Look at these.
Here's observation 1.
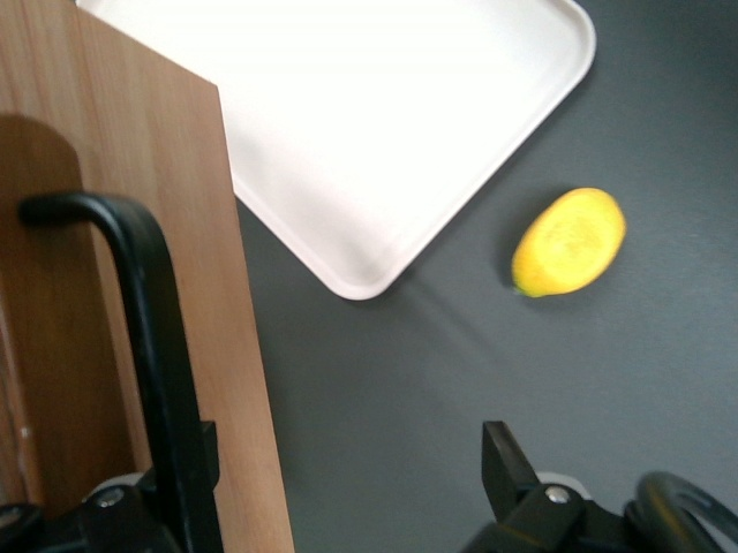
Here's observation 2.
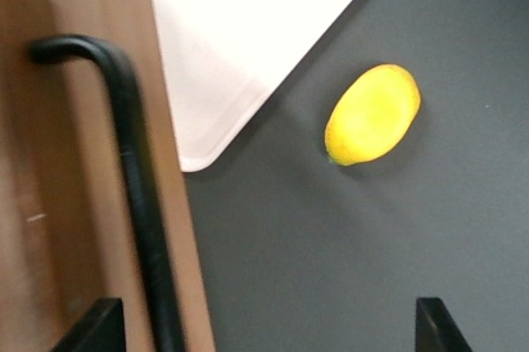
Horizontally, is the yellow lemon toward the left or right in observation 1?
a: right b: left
a: right
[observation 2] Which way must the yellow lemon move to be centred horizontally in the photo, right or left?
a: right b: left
b: left
